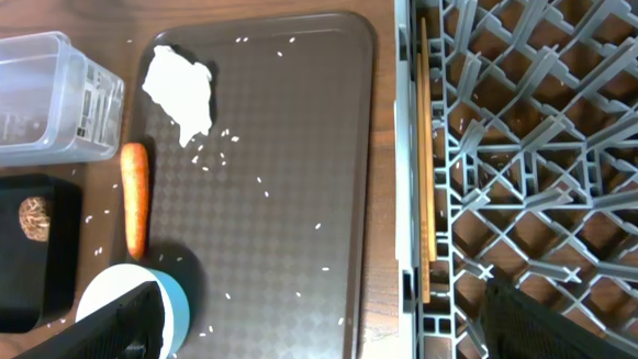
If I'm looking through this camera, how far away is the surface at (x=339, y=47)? 39.9 centimetres
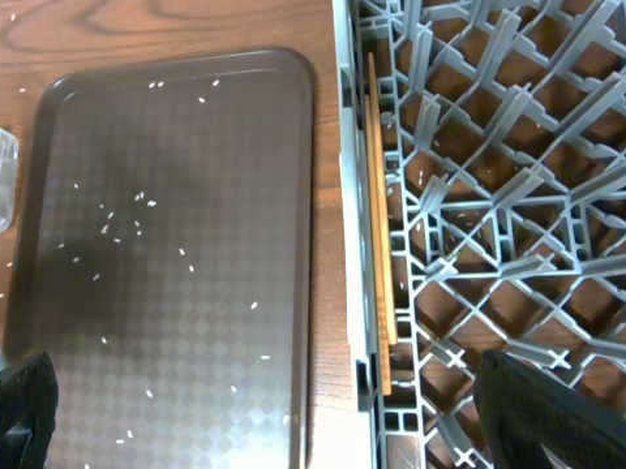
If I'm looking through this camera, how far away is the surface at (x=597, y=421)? 6.6 centimetres
